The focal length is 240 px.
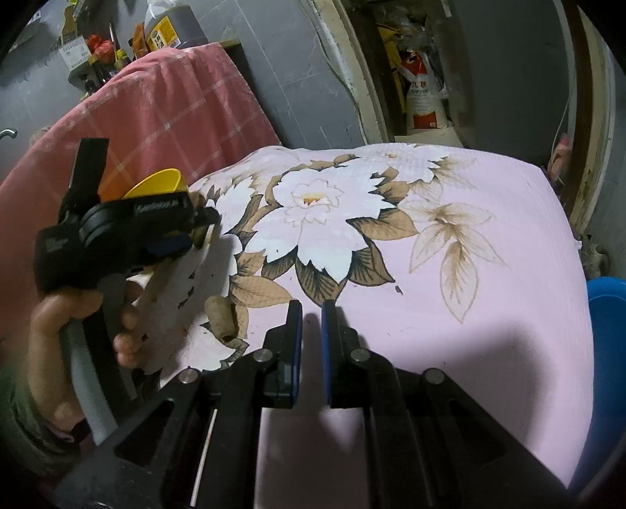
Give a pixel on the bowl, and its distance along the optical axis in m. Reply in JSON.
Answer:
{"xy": [157, 184], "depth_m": 0.289}

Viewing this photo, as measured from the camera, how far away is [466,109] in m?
0.721

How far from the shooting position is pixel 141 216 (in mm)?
117

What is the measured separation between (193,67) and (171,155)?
0.180m

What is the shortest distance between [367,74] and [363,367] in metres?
0.590

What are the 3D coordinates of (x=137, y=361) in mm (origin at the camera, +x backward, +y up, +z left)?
(-121, -78, 118)

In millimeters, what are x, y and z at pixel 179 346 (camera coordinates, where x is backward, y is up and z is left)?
(-156, -76, 100)

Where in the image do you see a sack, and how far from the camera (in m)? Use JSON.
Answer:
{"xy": [423, 98], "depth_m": 1.053}

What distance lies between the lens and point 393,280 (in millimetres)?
113

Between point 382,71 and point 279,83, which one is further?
point 382,71

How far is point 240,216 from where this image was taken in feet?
0.691

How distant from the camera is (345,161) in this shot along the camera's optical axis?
19.5cm

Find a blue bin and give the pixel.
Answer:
[608,313]

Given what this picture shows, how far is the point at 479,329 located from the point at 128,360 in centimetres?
19.6

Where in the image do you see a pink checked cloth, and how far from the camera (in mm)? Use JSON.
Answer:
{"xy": [157, 118], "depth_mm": 279}

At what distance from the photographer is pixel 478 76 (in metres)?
0.506

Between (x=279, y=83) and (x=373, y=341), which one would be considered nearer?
(x=373, y=341)

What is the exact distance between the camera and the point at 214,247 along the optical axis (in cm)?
21.2

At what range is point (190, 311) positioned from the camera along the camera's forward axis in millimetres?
181

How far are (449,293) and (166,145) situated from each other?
0.405 metres

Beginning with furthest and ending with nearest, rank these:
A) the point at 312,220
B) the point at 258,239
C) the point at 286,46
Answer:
1. the point at 286,46
2. the point at 258,239
3. the point at 312,220
